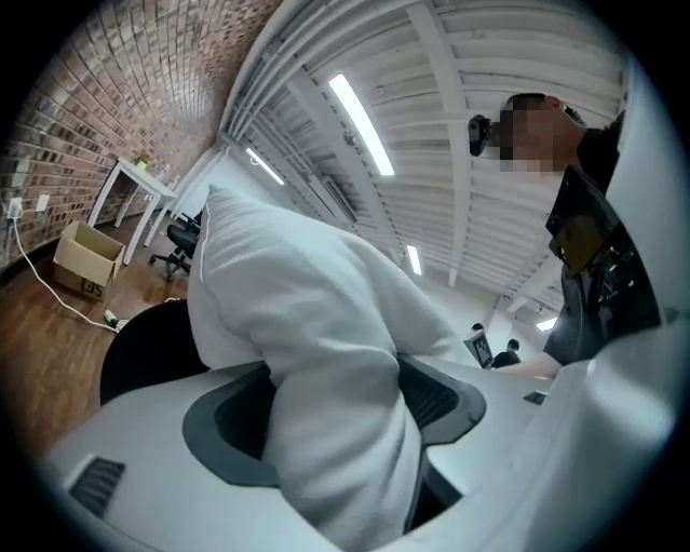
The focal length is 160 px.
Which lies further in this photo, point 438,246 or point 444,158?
point 438,246

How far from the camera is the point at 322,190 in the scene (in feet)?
11.847

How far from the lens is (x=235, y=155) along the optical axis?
11.168ft

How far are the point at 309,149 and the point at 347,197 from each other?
1.486 metres

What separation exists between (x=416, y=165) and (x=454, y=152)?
858 millimetres

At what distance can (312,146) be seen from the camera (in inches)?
106.69

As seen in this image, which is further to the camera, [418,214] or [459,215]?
[418,214]

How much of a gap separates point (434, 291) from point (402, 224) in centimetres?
235.6

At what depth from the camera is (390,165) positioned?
5.369ft

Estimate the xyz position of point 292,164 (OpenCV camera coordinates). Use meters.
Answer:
(-1.225, -2.575, 3.232)

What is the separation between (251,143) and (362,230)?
4286mm

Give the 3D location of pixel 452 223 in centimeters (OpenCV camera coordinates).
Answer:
(200.2, -98.0, 261.7)

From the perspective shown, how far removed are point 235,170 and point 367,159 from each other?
12.633 ft

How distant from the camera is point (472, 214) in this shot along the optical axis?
7.048 ft

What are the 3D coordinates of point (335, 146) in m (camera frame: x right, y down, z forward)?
(-0.151, -2.004, 2.115)

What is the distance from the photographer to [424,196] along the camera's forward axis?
248.9 cm

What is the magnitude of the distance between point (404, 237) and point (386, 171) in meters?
2.685

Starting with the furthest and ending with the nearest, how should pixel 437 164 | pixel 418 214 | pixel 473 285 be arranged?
pixel 473 285 > pixel 418 214 > pixel 437 164

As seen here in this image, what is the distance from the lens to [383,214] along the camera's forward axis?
3.607m

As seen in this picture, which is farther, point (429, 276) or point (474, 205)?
point (429, 276)

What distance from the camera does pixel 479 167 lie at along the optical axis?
1.432 metres

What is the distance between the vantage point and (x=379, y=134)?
4.392ft

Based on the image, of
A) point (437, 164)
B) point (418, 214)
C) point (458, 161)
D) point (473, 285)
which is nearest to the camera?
point (458, 161)
